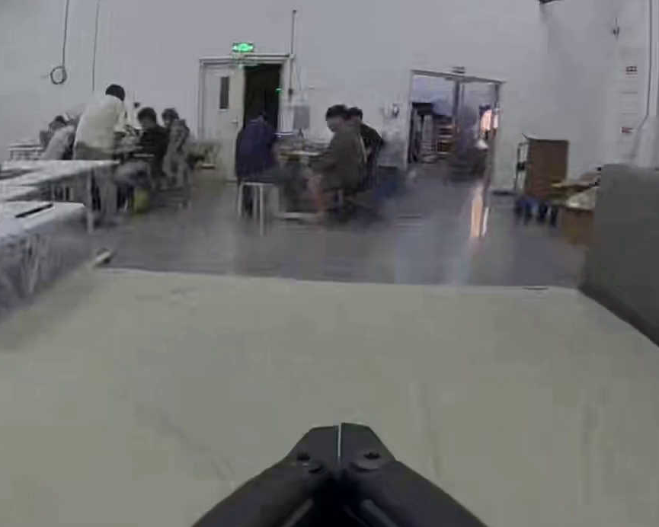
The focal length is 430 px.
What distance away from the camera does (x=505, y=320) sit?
126.1cm

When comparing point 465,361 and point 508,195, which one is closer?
point 465,361

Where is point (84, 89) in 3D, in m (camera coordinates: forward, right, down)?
(6.394, -4.299, -2.980)

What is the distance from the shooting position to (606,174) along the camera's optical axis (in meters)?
1.37

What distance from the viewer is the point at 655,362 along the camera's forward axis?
979mm

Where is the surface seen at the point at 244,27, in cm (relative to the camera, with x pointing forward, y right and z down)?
(630.0, -139.2, -382.6)

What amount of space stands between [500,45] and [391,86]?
7.005ft

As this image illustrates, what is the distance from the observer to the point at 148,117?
452.2 centimetres

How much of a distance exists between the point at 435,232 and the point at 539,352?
3573mm

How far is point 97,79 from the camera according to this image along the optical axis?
636.1 centimetres

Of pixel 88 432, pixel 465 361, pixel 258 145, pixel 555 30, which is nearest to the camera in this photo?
pixel 88 432

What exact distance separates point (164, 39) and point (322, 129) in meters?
3.12

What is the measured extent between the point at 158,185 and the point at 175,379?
166.34 inches

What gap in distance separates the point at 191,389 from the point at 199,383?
1.07 inches

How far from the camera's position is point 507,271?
3.40 m

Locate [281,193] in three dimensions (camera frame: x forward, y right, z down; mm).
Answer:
(4514, -507, -733)

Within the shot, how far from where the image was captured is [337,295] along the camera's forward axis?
140.7 centimetres

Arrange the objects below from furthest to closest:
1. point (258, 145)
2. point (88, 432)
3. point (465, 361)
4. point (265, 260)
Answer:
point (258, 145)
point (265, 260)
point (465, 361)
point (88, 432)

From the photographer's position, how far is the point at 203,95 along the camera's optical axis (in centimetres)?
662.0

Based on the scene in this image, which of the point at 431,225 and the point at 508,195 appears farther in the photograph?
the point at 508,195

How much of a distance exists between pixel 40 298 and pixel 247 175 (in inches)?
122.80

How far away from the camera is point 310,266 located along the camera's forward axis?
3254mm

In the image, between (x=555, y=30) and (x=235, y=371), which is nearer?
(x=235, y=371)
